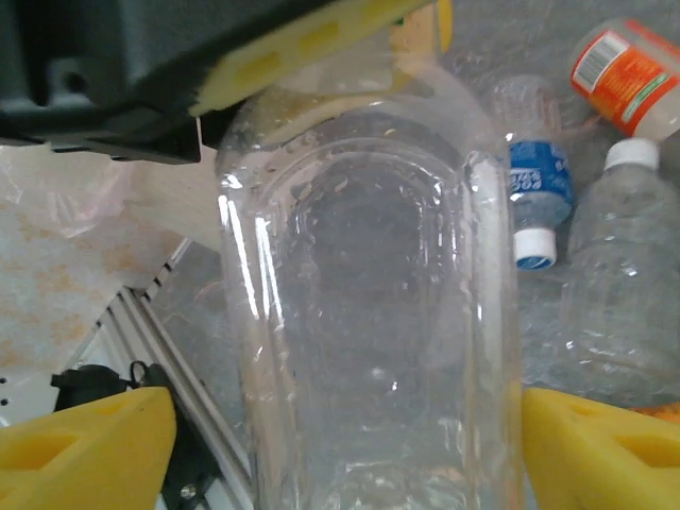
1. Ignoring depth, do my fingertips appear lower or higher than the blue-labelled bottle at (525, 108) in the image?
Lower
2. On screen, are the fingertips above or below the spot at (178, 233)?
Below
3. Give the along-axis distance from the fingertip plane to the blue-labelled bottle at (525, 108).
About 27.5 cm
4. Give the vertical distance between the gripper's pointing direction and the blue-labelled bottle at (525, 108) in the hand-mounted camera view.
Up by 3.1 cm
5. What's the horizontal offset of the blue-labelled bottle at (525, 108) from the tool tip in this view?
Right by 14.3 cm
